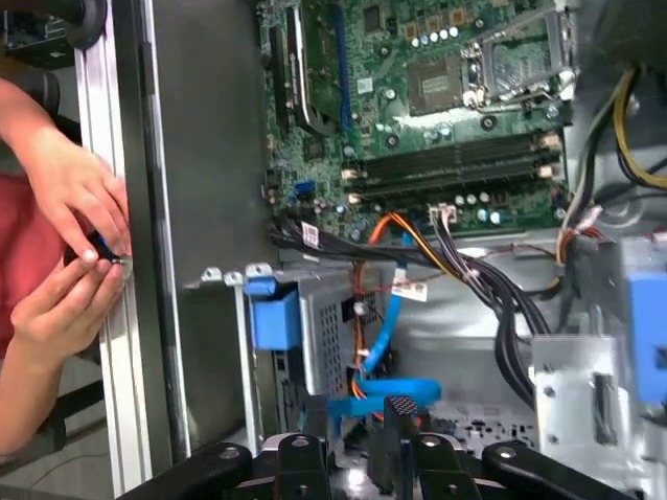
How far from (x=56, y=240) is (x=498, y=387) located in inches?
28.24

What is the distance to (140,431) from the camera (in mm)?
501

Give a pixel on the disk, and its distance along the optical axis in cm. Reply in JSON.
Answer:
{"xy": [273, 316], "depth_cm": 23.0}

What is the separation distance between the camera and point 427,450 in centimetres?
11.2

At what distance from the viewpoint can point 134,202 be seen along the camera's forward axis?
0.815 feet

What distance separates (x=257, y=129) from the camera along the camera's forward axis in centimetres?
37.8

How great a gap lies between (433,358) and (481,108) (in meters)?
0.203

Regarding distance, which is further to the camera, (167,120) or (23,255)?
(23,255)

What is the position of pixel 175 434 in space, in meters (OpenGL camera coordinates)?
(-0.095, -0.111, -0.246)

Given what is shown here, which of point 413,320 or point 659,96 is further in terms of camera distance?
point 413,320

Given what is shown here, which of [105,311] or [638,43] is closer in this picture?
[638,43]

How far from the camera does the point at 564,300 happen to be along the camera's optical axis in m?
0.234

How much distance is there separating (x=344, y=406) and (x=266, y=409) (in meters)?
0.074

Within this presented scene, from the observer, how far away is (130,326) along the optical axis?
50.6 centimetres

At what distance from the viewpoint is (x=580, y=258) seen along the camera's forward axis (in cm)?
23.3

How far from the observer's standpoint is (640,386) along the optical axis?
150mm

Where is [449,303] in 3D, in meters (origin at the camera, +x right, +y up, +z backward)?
(0.096, -0.045, -0.344)

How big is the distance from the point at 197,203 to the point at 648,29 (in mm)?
275
